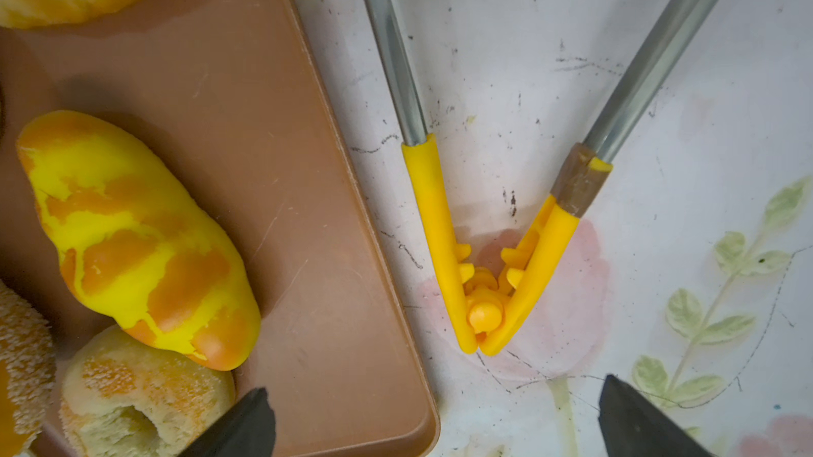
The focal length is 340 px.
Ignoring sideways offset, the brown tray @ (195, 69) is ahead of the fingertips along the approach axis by 94 millimeters.
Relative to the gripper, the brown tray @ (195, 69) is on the left.
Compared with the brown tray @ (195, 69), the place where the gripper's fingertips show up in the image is lower.
